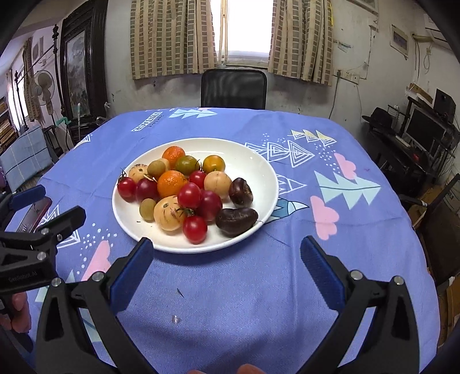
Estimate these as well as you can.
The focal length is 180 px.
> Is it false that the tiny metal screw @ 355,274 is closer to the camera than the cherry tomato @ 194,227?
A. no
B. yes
A.
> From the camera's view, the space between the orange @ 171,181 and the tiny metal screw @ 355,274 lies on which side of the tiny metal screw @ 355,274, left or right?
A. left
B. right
A.
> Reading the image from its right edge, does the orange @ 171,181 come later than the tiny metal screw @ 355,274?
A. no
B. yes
B.
